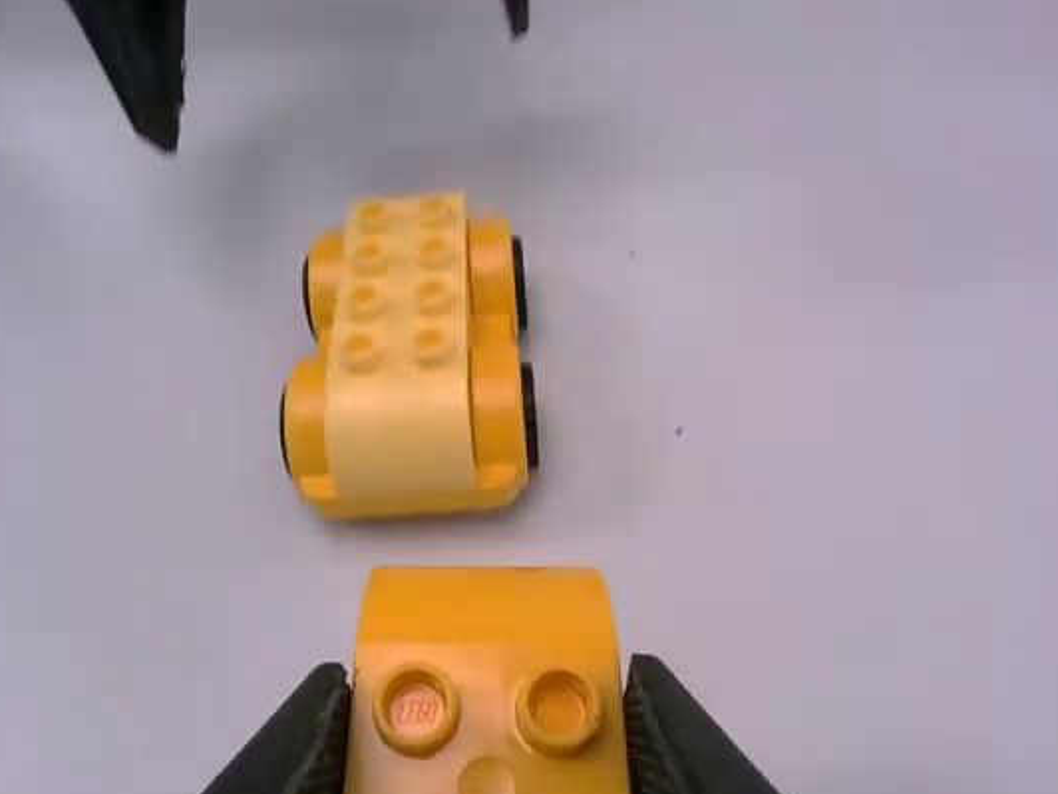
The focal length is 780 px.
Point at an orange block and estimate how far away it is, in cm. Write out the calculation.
Location: (484, 607)
Edges: (351, 727), (623, 727)
Size in pixels = 623 - 351 = 272 px
Real size ≈ 3.0 cm
Distance = focal length · real size / size in pixels = 780 · 3.0 / 272 = 8.6 cm
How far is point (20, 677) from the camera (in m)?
0.176
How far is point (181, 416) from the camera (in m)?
0.219
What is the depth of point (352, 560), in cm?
18.6
